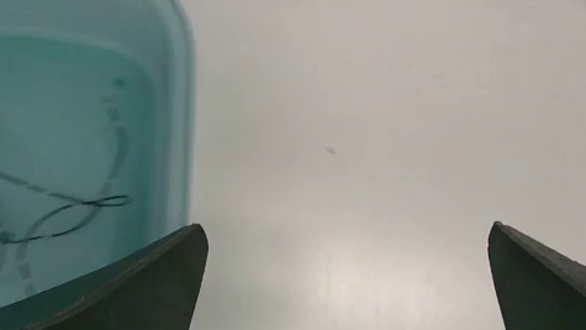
Input: I need to center on the teal bin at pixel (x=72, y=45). Shift left or right? Return JSON.
Output: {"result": "left"}
Input: Compute the distance along the gripper's forward axis from the finger tips to the teal bin. Report lengths in cm. A rough figure will do. Return JSON.
Output: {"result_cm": 24}
